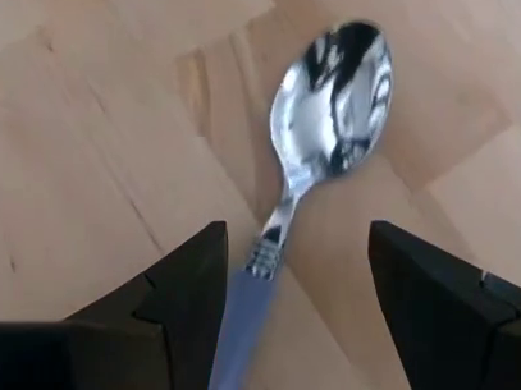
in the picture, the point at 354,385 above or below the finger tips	Below
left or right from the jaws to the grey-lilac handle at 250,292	Left
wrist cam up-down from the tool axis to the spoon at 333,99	Up 3 cm
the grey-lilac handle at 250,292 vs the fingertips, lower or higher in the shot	Lower
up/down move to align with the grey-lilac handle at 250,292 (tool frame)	Down 2 cm
